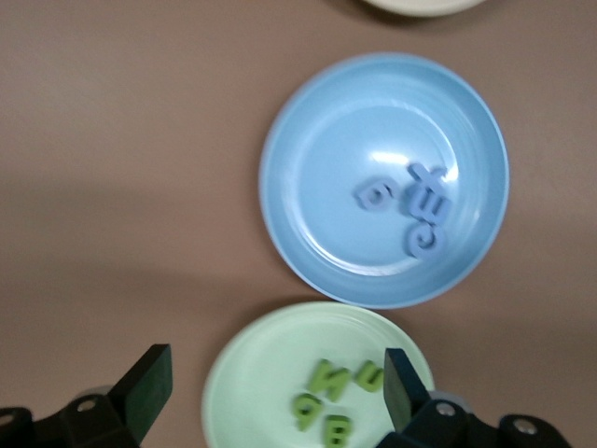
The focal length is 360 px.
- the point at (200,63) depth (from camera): 286 mm.
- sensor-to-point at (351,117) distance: 292 mm.
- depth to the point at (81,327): 312 mm.
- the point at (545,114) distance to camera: 309 mm.
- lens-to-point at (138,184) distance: 297 mm.
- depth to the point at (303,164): 295 mm.
